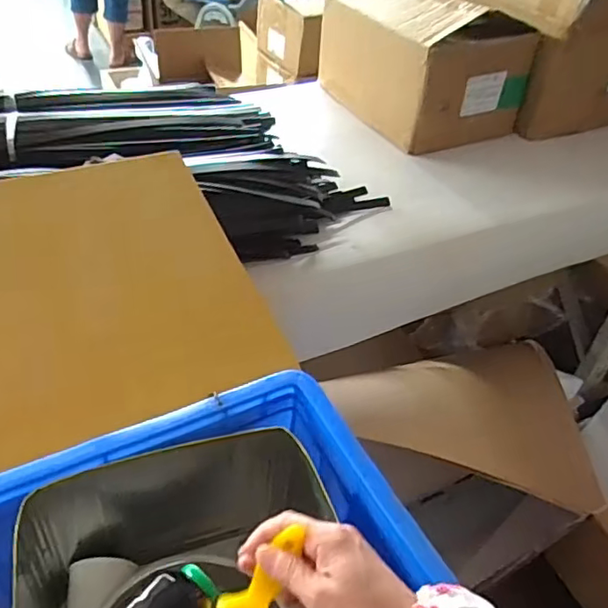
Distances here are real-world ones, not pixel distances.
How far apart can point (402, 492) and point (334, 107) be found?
0.872m

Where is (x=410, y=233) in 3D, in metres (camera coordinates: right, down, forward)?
(0.159, -0.106, 0.873)

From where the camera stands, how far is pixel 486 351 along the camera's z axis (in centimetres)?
150.2

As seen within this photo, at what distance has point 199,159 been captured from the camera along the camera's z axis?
798mm

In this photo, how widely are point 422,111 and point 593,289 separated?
0.716 meters

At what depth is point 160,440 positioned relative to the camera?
1.704 feet

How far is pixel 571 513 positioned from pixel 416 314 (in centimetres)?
53.9

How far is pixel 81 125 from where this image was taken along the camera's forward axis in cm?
87.8

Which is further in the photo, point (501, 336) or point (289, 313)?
point (501, 336)

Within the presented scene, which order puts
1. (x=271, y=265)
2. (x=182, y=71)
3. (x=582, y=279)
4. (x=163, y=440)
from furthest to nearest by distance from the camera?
1. (x=182, y=71)
2. (x=582, y=279)
3. (x=271, y=265)
4. (x=163, y=440)

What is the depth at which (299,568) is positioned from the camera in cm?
37.6

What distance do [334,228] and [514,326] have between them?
859 millimetres

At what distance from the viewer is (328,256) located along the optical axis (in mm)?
825

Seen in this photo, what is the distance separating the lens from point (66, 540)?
0.553 meters

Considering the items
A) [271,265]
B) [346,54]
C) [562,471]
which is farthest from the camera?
[562,471]

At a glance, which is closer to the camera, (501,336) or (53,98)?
(53,98)

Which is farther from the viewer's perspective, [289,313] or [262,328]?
[289,313]

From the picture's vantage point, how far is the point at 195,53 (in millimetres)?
1597

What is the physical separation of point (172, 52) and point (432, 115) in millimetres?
895

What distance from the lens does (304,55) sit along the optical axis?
1.792m

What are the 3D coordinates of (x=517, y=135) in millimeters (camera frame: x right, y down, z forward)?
(411, -326, 1127)

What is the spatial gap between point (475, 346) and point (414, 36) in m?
0.813

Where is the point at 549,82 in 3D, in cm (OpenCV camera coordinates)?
(45.6, -41.2, 108.6)
